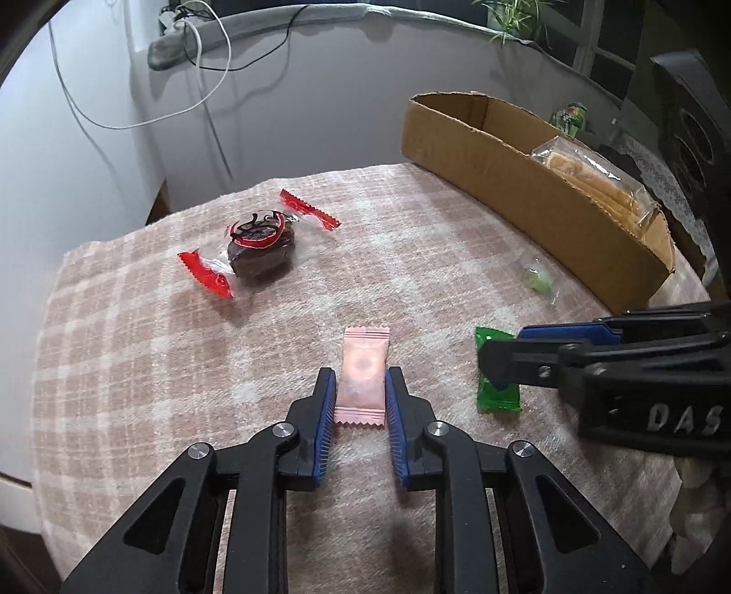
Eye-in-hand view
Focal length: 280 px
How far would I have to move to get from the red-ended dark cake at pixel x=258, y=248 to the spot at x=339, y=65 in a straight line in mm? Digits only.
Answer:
521
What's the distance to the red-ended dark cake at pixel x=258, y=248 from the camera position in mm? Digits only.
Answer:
135
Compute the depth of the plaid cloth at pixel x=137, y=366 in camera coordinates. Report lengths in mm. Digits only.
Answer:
117
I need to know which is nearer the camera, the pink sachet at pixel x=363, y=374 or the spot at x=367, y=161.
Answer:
pink sachet at pixel x=363, y=374
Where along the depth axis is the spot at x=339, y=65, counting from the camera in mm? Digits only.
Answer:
408
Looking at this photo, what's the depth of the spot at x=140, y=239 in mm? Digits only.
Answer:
169
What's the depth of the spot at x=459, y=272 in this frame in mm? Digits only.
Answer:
163
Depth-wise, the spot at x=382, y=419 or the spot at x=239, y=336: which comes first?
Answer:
spot at x=382, y=419
